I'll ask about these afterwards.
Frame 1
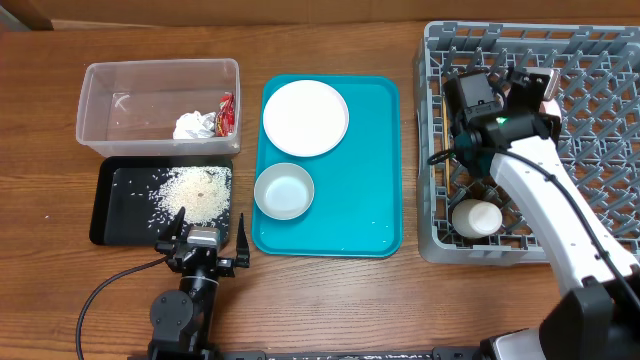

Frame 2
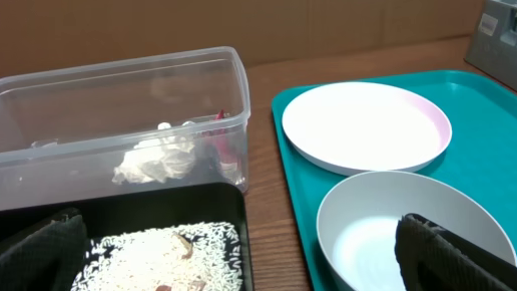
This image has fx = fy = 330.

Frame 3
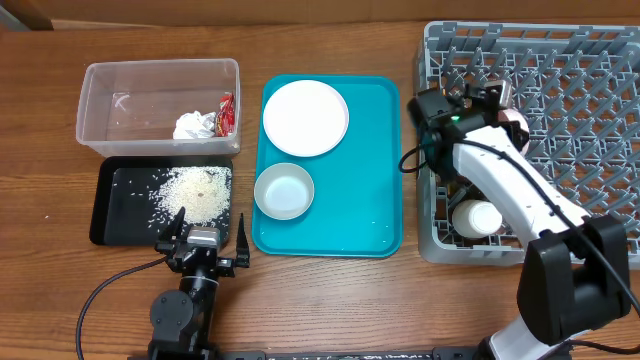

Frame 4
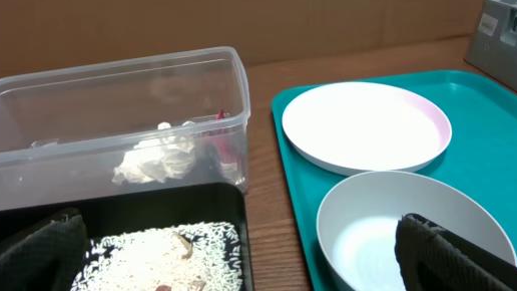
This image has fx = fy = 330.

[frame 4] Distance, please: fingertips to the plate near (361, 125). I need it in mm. 338
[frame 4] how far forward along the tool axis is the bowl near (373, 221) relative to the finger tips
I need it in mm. 133
